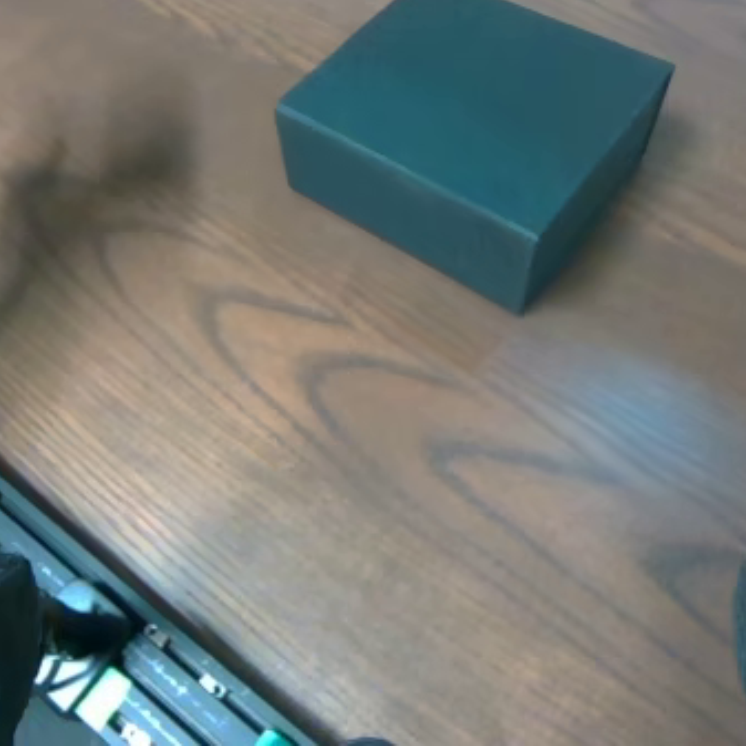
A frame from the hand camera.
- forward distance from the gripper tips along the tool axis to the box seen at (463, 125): 39.7 cm
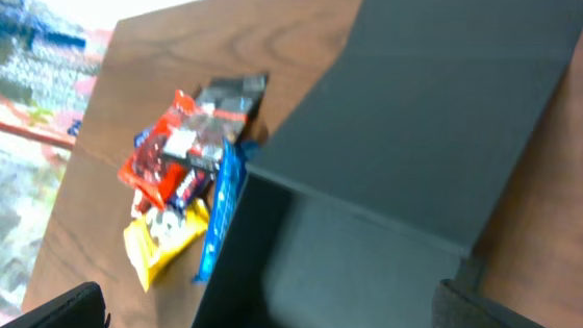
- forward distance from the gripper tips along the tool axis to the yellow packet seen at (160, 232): 33.4 cm
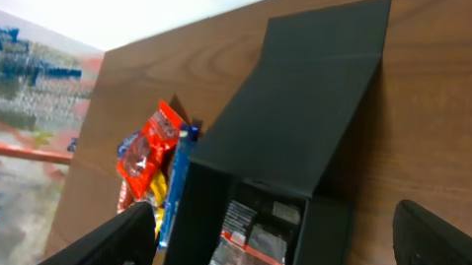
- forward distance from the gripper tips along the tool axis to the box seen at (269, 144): 23.3 cm
